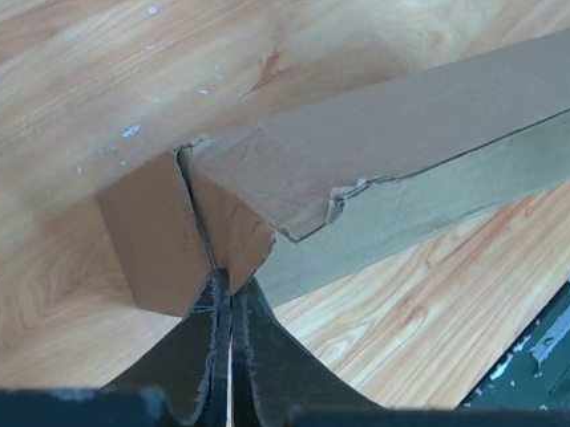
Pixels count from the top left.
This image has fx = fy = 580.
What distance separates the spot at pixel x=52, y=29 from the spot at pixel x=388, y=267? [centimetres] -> approximately 19.0 centimetres
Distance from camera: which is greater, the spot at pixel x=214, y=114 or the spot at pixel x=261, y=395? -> the spot at pixel x=214, y=114
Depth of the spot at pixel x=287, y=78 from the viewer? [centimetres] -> approximately 27.2 centimetres
